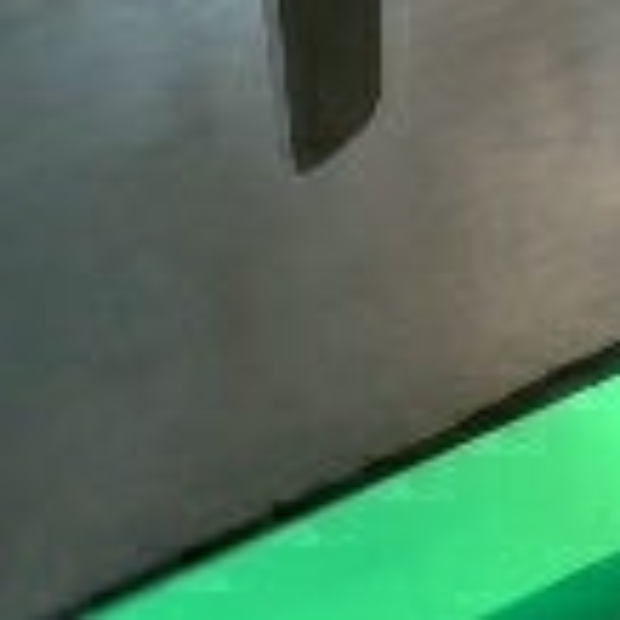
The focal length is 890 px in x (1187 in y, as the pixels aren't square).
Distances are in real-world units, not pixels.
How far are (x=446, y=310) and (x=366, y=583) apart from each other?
0.08 meters

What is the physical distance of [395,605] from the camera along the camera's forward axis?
207mm

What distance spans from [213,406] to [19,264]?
5.9cm

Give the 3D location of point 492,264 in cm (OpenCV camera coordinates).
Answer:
(5.5, -1.0, 26.7)

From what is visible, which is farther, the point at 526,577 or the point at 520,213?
the point at 520,213

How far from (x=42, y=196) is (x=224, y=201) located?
4.9 cm

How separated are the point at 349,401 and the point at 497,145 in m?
0.07

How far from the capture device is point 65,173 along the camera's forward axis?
262 millimetres

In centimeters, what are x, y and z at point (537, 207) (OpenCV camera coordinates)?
(6.9, -2.3, 26.8)

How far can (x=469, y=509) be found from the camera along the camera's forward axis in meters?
0.22

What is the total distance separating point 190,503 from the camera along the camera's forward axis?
10.31 inches

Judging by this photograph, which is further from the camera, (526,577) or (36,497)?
(36,497)

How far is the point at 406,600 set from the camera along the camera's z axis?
208 millimetres

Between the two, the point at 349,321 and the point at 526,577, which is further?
the point at 349,321

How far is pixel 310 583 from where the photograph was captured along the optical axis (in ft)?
0.71

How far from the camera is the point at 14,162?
26.1 cm

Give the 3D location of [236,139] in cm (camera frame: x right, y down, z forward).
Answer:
(-2.0, -3.5, 26.4)

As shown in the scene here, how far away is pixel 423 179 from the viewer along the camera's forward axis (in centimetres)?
26.6

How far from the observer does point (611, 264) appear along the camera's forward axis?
0.882 feet

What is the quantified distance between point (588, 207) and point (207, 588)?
142 mm

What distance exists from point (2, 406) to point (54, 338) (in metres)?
0.02
